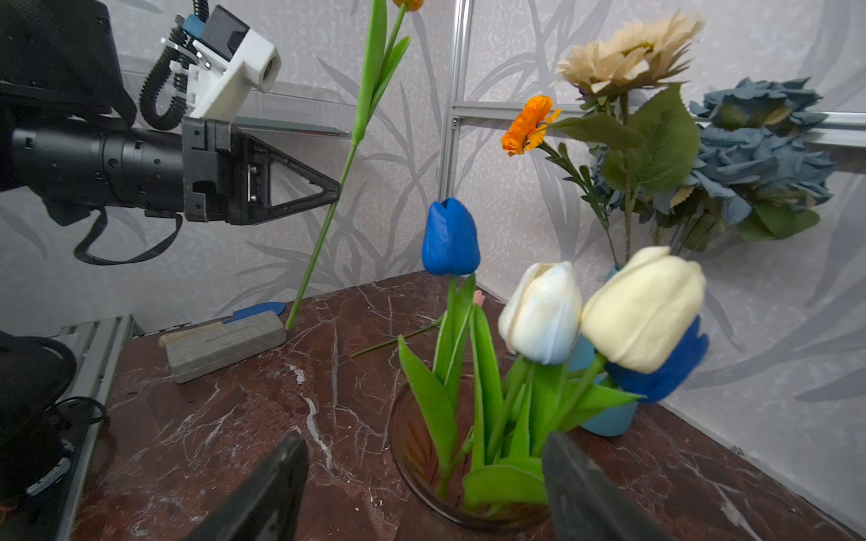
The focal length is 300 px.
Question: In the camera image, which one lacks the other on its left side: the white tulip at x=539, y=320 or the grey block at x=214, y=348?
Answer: The grey block.

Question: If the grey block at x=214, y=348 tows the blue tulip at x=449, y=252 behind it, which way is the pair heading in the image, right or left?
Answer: Left.

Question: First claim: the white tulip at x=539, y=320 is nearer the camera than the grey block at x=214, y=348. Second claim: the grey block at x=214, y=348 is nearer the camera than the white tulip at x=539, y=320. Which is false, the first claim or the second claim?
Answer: The second claim.

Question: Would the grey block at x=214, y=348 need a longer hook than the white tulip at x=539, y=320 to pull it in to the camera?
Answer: Yes.

